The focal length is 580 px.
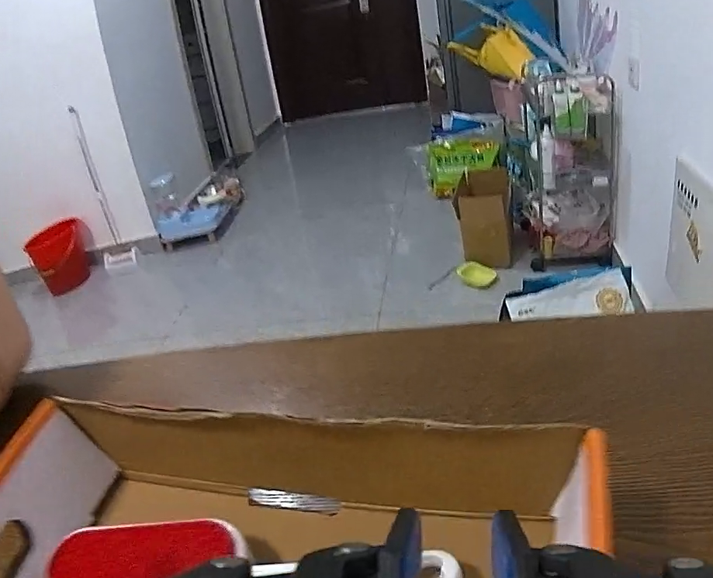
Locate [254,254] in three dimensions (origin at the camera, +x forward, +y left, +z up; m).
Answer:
(2.518, 0.447, 0.157)

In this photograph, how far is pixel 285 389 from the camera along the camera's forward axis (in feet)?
1.35

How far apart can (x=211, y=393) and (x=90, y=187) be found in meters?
2.59

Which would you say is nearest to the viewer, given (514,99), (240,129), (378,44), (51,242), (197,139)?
(514,99)

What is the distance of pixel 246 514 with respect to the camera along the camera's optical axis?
0.31 meters

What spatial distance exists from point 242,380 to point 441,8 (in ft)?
8.54

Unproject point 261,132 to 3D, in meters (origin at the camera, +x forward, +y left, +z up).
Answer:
(4.292, 0.751, 1.208)

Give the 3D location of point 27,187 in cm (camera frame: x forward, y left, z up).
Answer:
(263.0, 171.9, 58.6)

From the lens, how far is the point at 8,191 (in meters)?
2.65

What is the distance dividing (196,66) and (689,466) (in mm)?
3644

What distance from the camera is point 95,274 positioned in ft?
9.20

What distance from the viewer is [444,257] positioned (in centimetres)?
214.4

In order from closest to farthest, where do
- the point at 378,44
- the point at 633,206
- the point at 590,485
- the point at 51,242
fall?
the point at 590,485
the point at 633,206
the point at 51,242
the point at 378,44

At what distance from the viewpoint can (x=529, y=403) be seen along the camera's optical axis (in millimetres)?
349

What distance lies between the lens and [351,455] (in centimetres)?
27.7

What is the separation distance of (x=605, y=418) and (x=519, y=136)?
200.6cm

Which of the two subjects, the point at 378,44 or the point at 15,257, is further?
the point at 378,44

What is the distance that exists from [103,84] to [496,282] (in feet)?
6.39

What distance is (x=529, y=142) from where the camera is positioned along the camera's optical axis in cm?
198.1

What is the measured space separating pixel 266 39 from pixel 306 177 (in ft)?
5.80

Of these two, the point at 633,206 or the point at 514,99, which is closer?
the point at 633,206

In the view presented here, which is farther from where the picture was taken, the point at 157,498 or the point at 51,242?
the point at 51,242

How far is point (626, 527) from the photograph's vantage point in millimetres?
253
